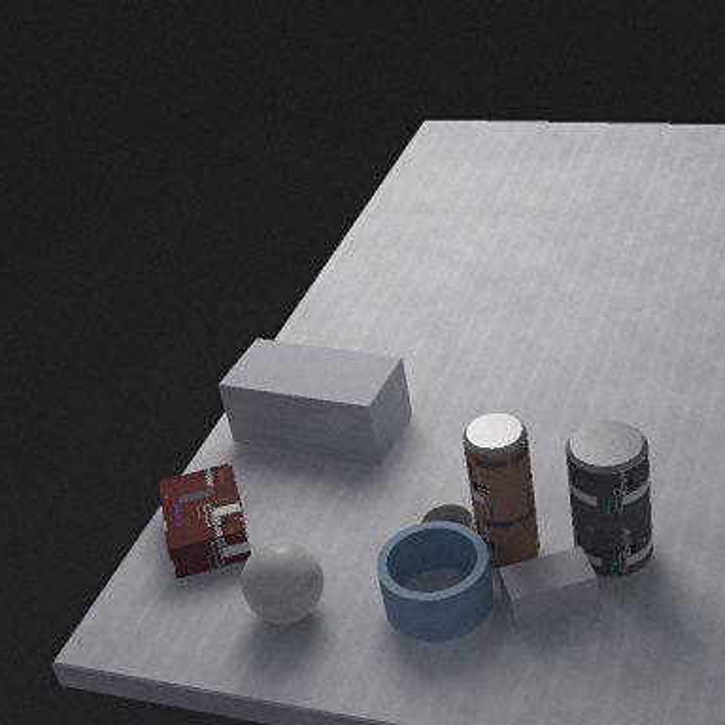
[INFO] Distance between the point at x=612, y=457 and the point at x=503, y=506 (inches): 4 inches
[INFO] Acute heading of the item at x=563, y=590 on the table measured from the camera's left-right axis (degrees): 12°
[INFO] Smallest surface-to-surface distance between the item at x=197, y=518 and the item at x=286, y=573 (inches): 2 inches
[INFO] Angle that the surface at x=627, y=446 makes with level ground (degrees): 1°
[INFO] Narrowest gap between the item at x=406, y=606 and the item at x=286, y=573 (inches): 2 inches
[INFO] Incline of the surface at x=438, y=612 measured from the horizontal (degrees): 90°
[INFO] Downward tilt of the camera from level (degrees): 34°
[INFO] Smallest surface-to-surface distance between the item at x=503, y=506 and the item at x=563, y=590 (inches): 1 inch
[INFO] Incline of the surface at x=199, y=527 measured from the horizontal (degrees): 0°
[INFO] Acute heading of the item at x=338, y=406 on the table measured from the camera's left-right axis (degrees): 25°
